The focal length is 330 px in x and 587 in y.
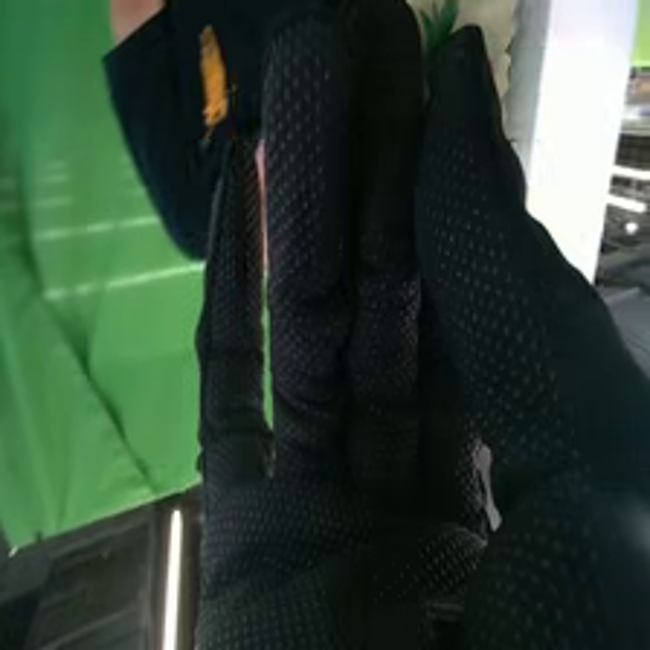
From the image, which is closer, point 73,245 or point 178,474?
point 73,245

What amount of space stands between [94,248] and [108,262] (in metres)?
0.047

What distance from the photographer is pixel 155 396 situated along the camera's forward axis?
1.240 meters

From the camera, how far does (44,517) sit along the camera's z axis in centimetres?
120.2

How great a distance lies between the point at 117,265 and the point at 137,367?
8.65 inches

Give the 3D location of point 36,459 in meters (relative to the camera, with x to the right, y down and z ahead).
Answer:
(-1.032, 0.273, 1.149)

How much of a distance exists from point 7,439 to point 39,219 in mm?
482

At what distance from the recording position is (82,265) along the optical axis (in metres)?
1.054

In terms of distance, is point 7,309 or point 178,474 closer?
point 7,309

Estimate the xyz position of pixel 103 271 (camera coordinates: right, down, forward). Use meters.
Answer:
(-0.750, -0.096, 1.083)

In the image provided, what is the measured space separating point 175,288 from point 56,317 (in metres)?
0.357

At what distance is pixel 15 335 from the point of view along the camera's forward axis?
101.1cm

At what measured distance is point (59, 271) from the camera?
1028 mm

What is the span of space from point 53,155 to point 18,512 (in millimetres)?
770

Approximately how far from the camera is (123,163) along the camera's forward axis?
41.11 inches

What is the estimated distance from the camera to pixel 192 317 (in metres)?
1.255

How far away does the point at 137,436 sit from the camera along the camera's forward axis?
1.229 m

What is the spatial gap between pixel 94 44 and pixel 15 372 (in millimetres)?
641

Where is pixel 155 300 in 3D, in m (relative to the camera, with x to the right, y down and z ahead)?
(-0.624, -0.045, 1.177)

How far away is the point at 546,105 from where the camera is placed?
2.104m
